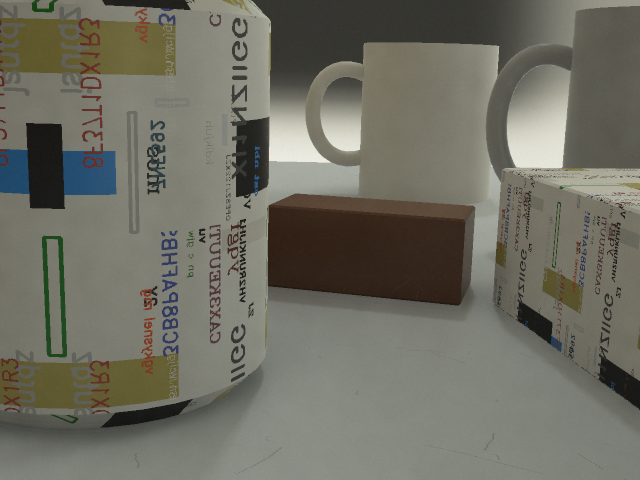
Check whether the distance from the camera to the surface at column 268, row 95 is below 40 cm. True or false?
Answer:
true
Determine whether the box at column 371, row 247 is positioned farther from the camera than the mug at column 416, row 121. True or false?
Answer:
false
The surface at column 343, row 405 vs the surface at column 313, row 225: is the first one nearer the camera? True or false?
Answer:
true
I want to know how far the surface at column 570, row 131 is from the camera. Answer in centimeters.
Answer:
38 cm
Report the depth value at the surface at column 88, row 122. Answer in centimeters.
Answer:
17 cm
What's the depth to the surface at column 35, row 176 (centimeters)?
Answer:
17 cm
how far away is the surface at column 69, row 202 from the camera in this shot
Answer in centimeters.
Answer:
18 cm
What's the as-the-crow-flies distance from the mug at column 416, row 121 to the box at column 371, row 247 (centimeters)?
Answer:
22 cm
